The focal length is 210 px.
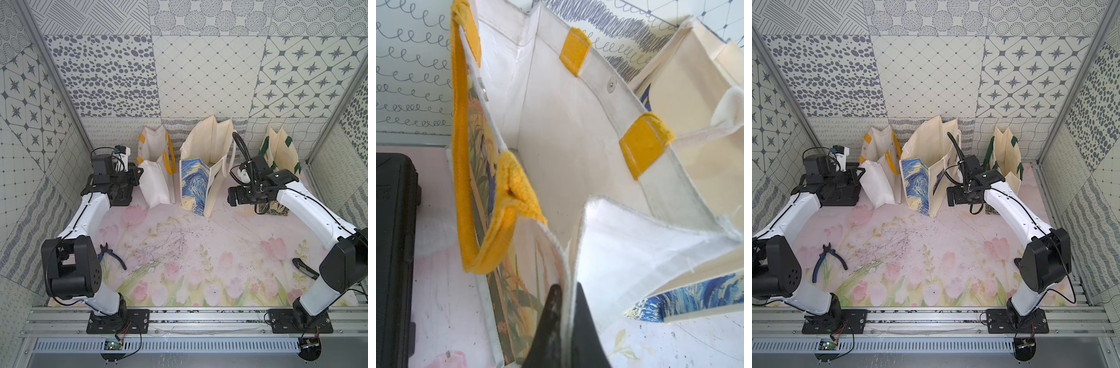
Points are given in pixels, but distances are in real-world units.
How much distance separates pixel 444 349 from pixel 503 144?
258mm

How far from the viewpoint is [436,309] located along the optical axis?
25.4 centimetres

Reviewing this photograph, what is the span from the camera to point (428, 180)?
32.4 cm

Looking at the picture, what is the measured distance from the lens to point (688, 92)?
225 mm

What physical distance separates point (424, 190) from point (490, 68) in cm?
19.3

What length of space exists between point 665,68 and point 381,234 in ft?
1.267

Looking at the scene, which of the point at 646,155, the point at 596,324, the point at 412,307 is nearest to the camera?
the point at 596,324

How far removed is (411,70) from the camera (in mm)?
282

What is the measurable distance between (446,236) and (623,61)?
386 mm

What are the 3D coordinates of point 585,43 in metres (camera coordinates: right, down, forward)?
(0.024, -0.125, 0.193)

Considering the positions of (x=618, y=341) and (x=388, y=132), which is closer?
(x=618, y=341)

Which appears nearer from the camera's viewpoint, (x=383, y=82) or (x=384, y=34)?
(x=384, y=34)

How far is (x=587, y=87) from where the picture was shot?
201 millimetres

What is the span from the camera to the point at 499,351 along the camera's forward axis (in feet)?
0.841

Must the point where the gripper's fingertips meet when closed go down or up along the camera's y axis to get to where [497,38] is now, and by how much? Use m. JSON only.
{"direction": "up", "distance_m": 0.211}

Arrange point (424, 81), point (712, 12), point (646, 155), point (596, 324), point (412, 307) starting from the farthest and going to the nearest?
point (712, 12) > point (424, 81) > point (412, 307) > point (646, 155) > point (596, 324)

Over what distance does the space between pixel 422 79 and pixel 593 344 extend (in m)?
0.363

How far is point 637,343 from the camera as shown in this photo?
0.319 meters

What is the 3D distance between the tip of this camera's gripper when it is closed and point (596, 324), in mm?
29

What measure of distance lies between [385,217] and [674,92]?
1.174 ft

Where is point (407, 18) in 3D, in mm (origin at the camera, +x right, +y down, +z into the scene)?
(-176, -180, 239)

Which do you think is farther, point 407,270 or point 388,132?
point 388,132

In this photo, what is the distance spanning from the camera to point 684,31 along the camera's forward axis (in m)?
0.251

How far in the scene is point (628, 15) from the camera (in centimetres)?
29.2

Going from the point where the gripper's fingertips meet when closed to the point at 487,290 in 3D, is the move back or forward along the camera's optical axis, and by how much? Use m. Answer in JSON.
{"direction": "forward", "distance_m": 0.186}

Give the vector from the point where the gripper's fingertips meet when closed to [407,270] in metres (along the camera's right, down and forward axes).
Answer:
(-0.165, 0.038, 0.130)

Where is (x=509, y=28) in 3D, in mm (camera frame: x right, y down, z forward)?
(-60, -173, 242)
